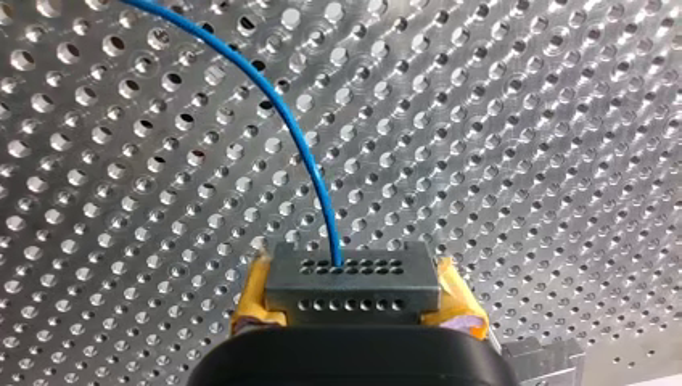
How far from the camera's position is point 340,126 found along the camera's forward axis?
0.832 ft

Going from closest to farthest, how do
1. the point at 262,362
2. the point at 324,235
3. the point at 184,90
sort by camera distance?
the point at 262,362 < the point at 184,90 < the point at 324,235

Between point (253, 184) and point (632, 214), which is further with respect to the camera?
point (632, 214)

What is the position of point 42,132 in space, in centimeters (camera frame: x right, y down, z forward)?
(-14.4, -3.6, 23.3)

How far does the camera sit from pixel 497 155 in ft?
0.910

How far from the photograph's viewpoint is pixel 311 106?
24.7cm

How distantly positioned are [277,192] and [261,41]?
0.082 metres

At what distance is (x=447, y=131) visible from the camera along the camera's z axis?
26.5 cm

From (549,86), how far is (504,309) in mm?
163

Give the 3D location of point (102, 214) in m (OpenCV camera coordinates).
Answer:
(-0.129, 0.004, 0.261)

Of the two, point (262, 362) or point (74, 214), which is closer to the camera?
point (262, 362)

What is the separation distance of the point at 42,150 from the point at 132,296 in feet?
0.333

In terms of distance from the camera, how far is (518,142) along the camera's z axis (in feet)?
0.902

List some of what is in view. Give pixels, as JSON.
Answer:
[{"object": "blue cable", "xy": [285, 118]}]

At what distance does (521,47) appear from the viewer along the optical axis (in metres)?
0.247

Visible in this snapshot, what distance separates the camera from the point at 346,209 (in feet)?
0.926

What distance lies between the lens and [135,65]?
0.224 meters

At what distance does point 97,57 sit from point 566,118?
24.2cm
